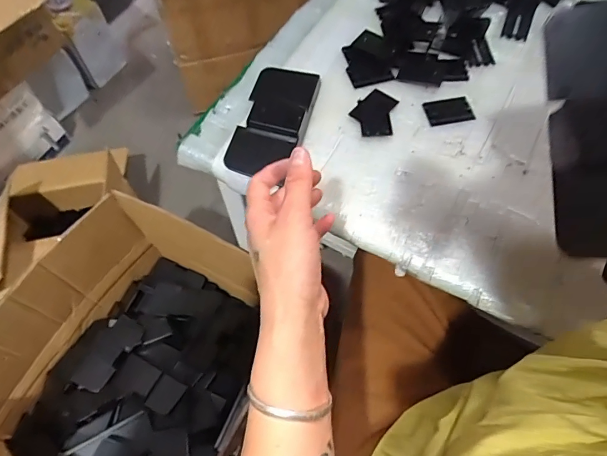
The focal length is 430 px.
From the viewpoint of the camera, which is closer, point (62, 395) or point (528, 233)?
point (528, 233)

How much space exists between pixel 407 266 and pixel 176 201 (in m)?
1.089

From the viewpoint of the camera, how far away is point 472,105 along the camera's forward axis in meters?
0.522

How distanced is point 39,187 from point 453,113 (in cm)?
118.3

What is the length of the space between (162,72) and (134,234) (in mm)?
912

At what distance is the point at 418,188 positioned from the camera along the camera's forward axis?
0.467 metres

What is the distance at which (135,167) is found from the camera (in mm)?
1462

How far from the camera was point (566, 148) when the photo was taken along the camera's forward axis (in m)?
0.304

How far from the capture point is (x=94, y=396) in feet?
2.989

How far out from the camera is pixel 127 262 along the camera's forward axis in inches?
41.31

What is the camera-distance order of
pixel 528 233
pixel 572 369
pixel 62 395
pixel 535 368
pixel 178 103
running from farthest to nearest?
1. pixel 178 103
2. pixel 62 395
3. pixel 528 233
4. pixel 535 368
5. pixel 572 369

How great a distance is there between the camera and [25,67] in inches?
49.22

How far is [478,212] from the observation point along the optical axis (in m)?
0.453

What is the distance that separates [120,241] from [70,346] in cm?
26.5

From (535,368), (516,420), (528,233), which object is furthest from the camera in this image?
(528,233)

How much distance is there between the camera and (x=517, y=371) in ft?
0.990

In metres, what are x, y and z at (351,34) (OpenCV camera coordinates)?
(0.067, -0.269, 0.599)

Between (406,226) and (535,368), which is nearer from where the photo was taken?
(535,368)

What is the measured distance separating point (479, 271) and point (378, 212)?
11.5 centimetres

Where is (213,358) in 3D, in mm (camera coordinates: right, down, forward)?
(-210, 304, 1001)

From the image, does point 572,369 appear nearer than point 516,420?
No

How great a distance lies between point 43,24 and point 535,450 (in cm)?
151.7

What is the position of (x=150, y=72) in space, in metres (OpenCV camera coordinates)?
(-0.588, -0.601, 1.662)
